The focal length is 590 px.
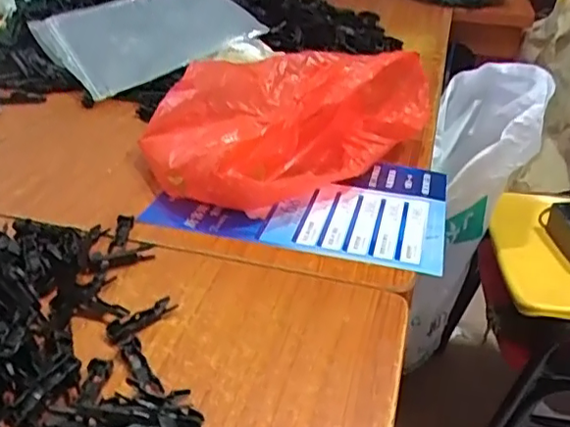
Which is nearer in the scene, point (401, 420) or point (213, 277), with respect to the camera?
point (213, 277)

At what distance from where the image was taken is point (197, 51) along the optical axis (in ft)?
3.105

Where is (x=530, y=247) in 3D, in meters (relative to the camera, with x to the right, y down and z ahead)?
(0.385, 0.053, 0.927)

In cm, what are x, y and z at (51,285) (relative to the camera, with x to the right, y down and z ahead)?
(-18.3, 5.6, 46.2)

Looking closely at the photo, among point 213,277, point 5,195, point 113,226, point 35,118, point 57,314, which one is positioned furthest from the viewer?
point 35,118

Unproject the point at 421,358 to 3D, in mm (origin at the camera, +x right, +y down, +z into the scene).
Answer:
(257, 275, 1112)

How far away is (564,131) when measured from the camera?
2226 mm

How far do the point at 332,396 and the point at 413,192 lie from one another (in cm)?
30.6

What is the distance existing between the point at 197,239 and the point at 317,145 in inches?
7.65

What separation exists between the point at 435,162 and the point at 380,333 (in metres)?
0.702

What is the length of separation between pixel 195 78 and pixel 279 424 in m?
0.428

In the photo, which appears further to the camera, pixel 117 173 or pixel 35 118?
pixel 35 118

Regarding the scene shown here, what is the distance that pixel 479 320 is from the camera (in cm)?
127.3

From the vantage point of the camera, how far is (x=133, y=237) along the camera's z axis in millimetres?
537

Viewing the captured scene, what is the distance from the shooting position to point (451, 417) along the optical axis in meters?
1.093

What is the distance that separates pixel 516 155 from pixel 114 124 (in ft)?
1.867

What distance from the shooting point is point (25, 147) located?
701 millimetres

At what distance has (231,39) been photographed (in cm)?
93.7

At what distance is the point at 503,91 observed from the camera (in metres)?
1.002

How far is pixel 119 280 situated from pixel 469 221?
62.3 cm

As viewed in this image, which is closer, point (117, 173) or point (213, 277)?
point (213, 277)

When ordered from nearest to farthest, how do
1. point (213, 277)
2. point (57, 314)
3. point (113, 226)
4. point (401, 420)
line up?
point (57, 314)
point (213, 277)
point (113, 226)
point (401, 420)

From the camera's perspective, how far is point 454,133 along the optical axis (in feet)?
3.814
